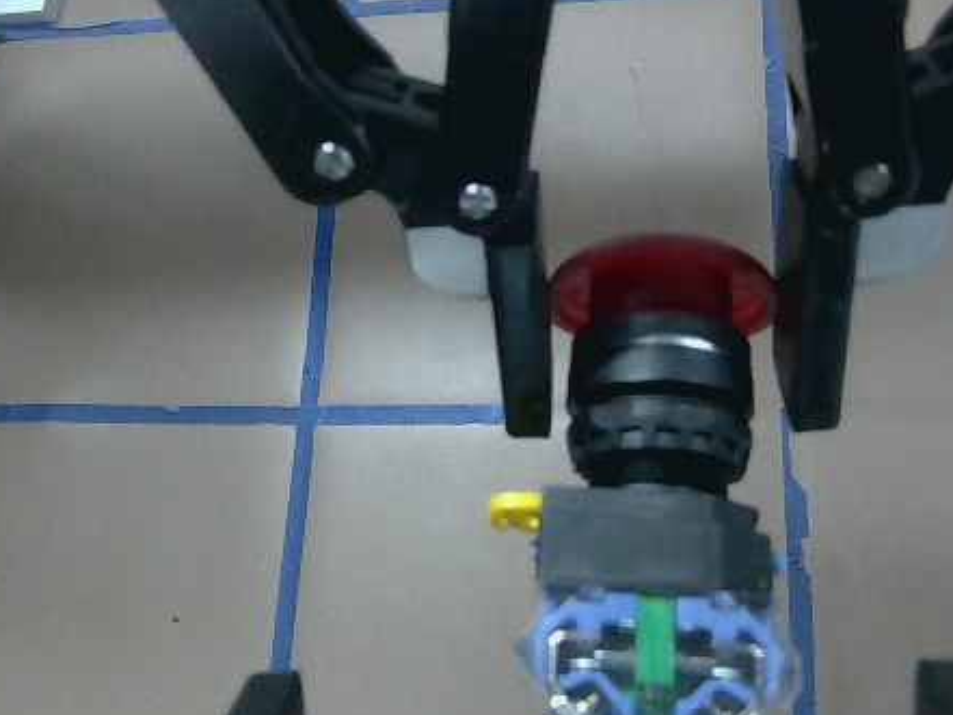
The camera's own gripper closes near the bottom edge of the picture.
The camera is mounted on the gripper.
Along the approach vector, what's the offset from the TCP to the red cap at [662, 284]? 9 mm
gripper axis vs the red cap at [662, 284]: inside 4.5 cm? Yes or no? no
